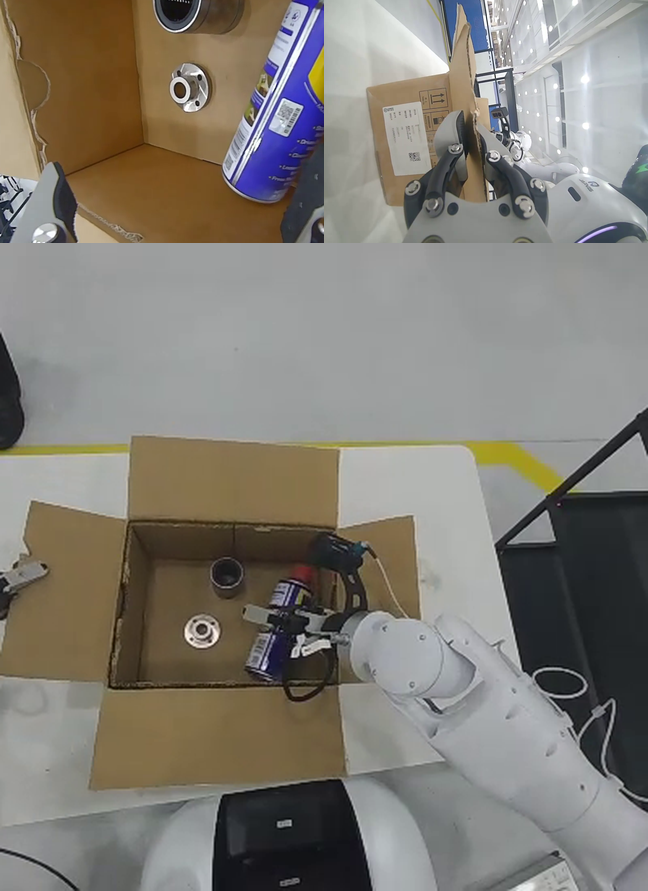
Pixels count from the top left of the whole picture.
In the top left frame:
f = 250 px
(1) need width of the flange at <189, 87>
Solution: 1.7 inches
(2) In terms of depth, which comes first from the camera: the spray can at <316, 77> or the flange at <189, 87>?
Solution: the spray can
